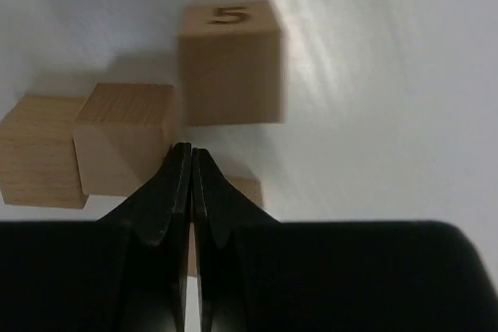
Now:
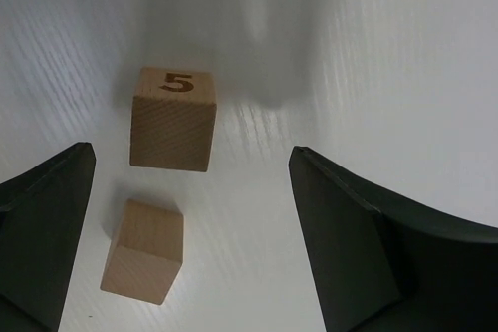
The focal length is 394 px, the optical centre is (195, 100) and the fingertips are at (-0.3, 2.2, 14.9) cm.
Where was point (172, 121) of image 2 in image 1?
[229, 60]
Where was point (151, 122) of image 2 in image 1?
[204, 65]
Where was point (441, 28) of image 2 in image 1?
out of view
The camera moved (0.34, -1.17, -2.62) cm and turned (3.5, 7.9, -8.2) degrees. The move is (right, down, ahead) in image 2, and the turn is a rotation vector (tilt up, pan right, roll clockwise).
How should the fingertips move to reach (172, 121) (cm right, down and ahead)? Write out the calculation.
In image 1: (229, 60)
Lens distortion: small
With the camera's turn undone = (229, 60) rotated by (-3.5, -7.9, 8.2) degrees = (178, 86)
Shift in y = 86 - 121 = -35 px
Pixels from centre = 86 - 100 = -14 px
Depth = (focal length × move down - pixels from centre × move ahead) / shift = (394 × (-1.17) - (-14) × (-2.62)) / (-35) = (-460.98 - 36.68) / (-35) = -497.66 / (-35) = 14.2 cm
Right of the camera = (x - centre x) × depth / focal length = (172 - 195) × 14.2 / 394 = -0.8 cm
Down from the camera = (y - centre y) × depth / focal length = (121 - 100) × 14.2 / 394 = 0.8 cm
From the fingertips = (right, down, depth) - fingertips = (-0.8, 0.8, 14.2) - (-0.3, 2.2, 14.9) = (-0.5, -1.4, -0.7) cm
If I closed now, would that point be between the fingertips? maybe
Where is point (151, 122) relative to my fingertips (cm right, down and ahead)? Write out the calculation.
In image 1: (204, 65)
Lens distortion: small
With the camera's turn undone = (204, 65) rotated by (-3.5, -7.9, 8.2) degrees = (153, 87)
Shift in y = 87 - 122 = -35 px
Pixels from centre = 87 - 100 = -13 px
Depth = (focal length × move down - pixels from centre × move ahead) / shift = (394 × (-1.17) - (-13) × (-2.62)) / (-35) = (-460.98 - 34.06) / (-35) = -495.04 / (-35) = 14.1 cm
Right of the camera = (x - centre x) × depth / focal length = (151 - 195) × 14.1 / 394 = -1.6 cm
Down from the camera = (y - centre y) × depth / focal length = (122 - 100) × 14.1 / 394 = 0.8 cm
From the fingertips = (right, down, depth) - fingertips = (-1.6, 0.8, 14.1) - (-0.3, 2.2, 14.9) = (-1.3, -1.4, -0.8) cm
If I closed now, would that point be between the fingertips? maybe
